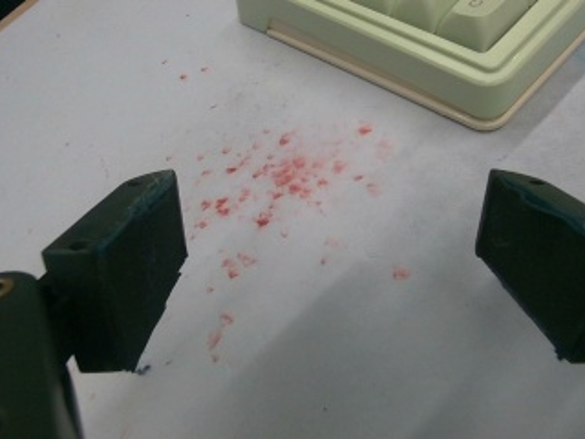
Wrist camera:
(1) In three-dimensional space, how far apart are point (584,136) and point (333,386)?
Solution: 10.4 centimeters
(2) Say the depth of point (77,233).
Solution: 7.4 centimeters
(3) How far away does point (271,352) sit from the point where this was shot?
Solution: 11.8 centimeters
(4) For this image, determine the depth of point (42,165).
Solution: 21.2 centimeters
(5) Next, the distance between point (582,251) and point (77,233).
Solution: 9.1 centimeters
(6) Which is closer to the camera if you compare point (554,277) and point (333,386)?
Solution: point (554,277)
(7) For this image, determine the depth of point (582,251).
Solution: 6.8 centimeters
